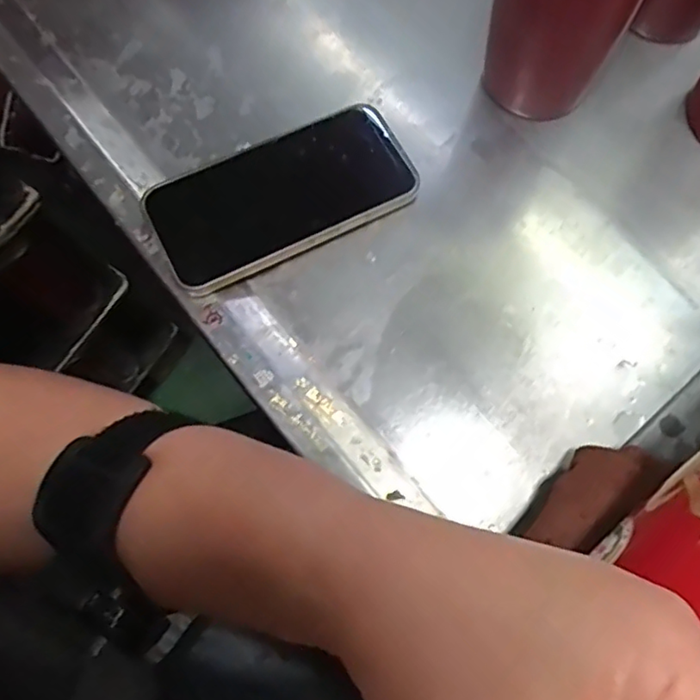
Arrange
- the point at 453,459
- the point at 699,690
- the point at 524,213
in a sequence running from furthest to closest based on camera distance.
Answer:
the point at 524,213 > the point at 453,459 > the point at 699,690

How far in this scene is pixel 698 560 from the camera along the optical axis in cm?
22.7

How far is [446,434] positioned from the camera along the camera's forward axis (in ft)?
1.11

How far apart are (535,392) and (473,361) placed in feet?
0.13

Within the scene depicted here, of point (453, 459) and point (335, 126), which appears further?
point (335, 126)

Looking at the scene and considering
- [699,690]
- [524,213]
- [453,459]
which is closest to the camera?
[699,690]

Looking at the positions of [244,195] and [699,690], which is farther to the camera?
[244,195]

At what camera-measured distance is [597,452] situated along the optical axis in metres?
0.31

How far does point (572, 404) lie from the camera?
0.34m

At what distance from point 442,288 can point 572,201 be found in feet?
0.34

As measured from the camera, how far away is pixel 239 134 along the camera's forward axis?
0.39 meters

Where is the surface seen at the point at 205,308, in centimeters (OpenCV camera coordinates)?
(-8.3, -2.4, 35.5)

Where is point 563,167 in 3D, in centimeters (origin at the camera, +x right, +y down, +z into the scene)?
(13.8, -11.8, 38.2)

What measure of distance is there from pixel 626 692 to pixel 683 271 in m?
0.29

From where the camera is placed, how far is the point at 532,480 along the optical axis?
33.0 centimetres

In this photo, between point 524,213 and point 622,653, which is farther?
point 524,213

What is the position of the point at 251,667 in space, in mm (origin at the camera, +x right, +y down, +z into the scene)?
(-53, 171, 342)

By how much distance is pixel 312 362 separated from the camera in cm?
34.9

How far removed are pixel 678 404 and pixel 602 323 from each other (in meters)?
0.06

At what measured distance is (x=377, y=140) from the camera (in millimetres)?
364

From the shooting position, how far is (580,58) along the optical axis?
351mm

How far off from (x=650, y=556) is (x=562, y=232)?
0.20 meters

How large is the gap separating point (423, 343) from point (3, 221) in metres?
0.36
